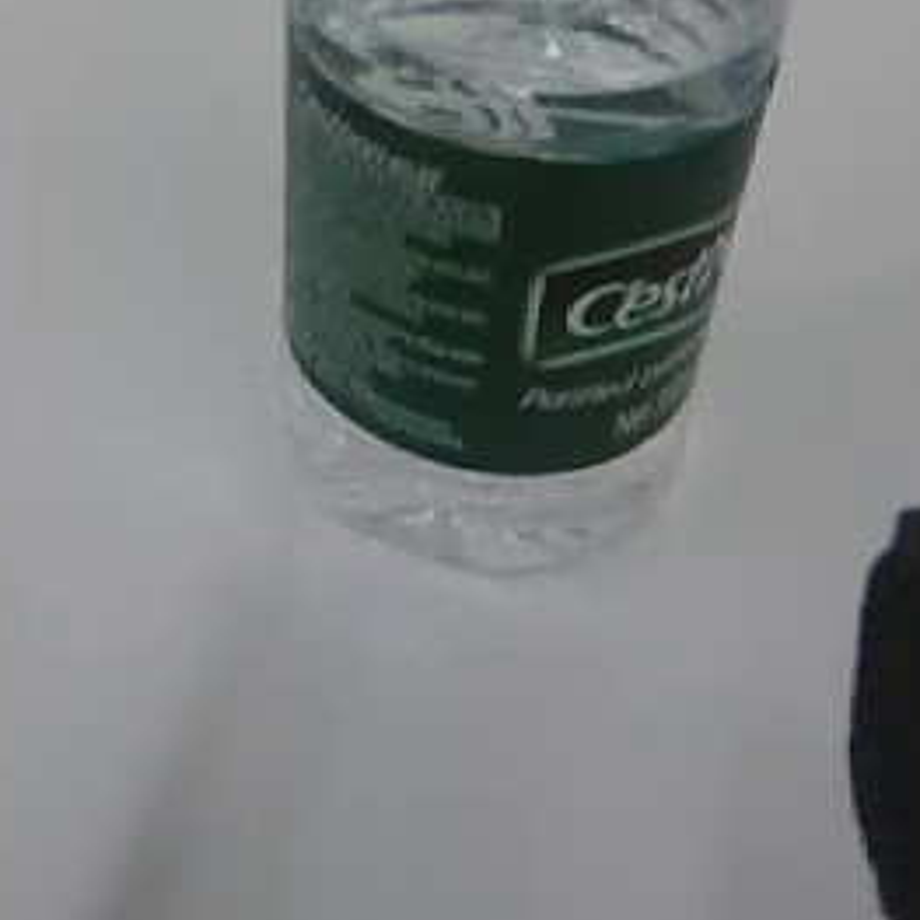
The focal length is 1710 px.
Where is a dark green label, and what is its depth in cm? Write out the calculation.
Position in the image: (494, 309)
Endpoints: (287, 243), (709, 307)
Size in pixels = sqrt((709 - 287)^2 + (307 - 243)^2) = 427 px
Physical size ≈ 5.4 cm
Depth = focal length * physical size / size in pixels = 1710 * 5.4 / 427 = 21.6 cm
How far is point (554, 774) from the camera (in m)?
0.219
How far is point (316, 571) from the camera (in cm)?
24.1
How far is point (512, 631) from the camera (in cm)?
23.5
